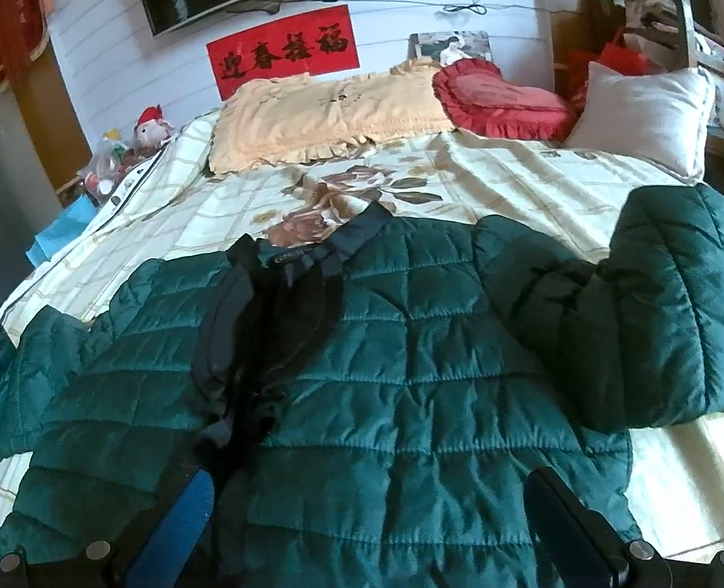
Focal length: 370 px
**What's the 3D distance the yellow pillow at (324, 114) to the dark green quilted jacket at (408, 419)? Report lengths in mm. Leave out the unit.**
899

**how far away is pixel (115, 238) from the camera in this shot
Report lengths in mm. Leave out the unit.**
660

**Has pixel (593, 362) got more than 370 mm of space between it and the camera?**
No

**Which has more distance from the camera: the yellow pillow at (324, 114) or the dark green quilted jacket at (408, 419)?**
yellow pillow

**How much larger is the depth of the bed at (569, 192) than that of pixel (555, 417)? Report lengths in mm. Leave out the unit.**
256

